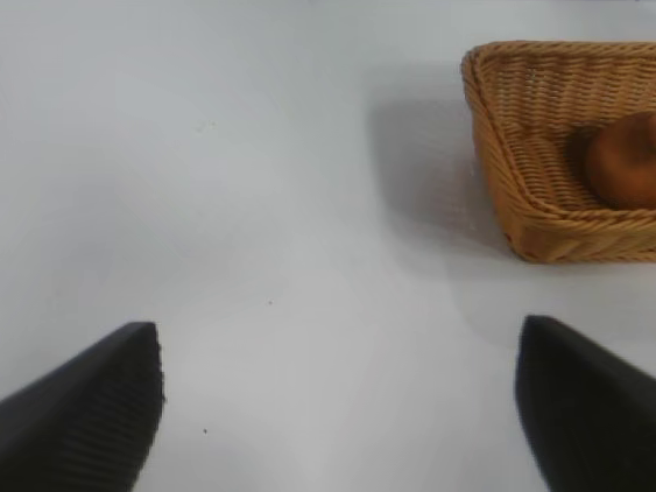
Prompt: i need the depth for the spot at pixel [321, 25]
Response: 25.6 inches

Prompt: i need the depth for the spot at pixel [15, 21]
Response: 24.5 inches

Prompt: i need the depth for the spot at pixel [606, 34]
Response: 26.7 inches

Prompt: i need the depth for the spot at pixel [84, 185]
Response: 19.4 inches

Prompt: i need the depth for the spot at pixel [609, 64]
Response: 20.0 inches

